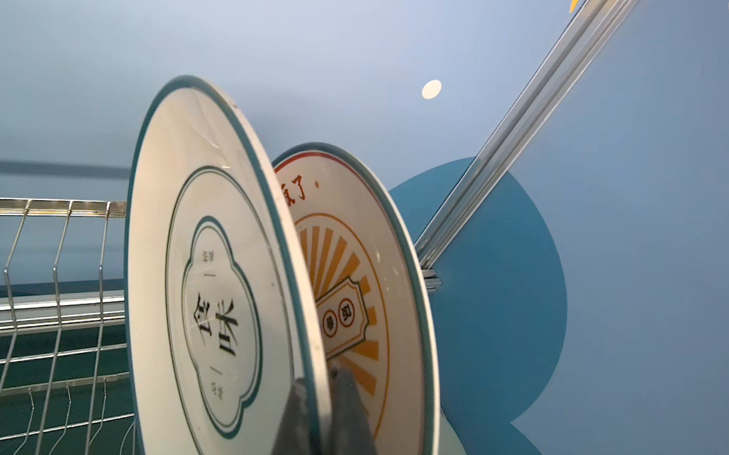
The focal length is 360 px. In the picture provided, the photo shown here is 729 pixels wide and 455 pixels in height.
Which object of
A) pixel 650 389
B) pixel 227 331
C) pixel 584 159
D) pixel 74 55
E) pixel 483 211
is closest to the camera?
pixel 227 331

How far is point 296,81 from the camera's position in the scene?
1.219ft

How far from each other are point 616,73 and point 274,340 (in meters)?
0.518

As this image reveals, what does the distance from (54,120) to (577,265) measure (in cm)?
61.7

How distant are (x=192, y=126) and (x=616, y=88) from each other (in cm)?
50.9

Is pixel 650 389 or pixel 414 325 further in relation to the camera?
pixel 650 389

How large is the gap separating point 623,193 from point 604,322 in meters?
0.145

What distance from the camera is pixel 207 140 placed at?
146mm

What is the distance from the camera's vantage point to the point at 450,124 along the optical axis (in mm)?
522

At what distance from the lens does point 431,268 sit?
0.721 m

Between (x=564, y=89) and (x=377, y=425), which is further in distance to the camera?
(x=564, y=89)

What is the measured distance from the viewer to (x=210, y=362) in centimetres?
17.5

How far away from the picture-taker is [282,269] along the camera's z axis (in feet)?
0.288

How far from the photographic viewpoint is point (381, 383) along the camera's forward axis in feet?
0.515

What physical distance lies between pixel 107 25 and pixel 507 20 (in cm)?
42.3

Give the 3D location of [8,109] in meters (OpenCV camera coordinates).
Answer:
(-0.317, -0.097, 0.267)

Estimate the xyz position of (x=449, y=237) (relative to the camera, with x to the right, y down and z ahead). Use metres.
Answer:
(0.143, 0.012, 0.677)

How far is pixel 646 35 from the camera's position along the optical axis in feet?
1.471

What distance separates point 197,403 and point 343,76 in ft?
1.068

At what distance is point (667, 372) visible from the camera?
44.6 centimetres

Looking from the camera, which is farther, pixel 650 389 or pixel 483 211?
pixel 483 211

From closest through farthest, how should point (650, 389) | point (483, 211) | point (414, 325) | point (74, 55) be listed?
point (414, 325)
point (74, 55)
point (650, 389)
point (483, 211)

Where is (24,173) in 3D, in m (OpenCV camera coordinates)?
(-0.343, -0.049, 0.311)
